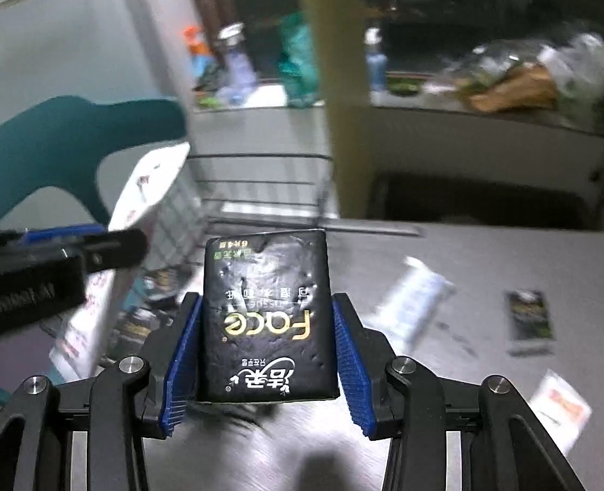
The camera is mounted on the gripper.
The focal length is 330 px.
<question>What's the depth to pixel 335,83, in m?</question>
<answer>0.473</answer>
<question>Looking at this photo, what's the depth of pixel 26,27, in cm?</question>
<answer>45.9</answer>
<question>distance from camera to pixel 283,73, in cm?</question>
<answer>84.7</answer>
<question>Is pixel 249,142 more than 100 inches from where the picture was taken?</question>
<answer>no</answer>
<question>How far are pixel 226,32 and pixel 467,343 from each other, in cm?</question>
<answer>109.9</answer>
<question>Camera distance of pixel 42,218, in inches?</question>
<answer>26.7</answer>
